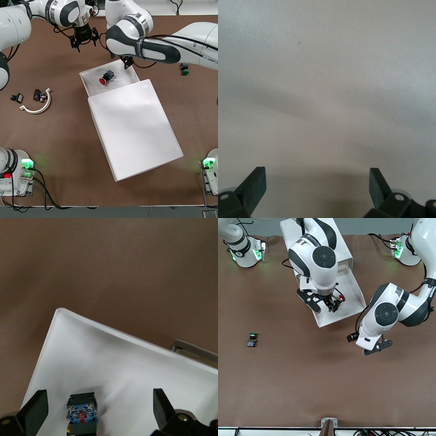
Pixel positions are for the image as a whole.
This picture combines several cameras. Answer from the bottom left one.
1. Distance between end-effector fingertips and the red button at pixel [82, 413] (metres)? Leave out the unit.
0.08
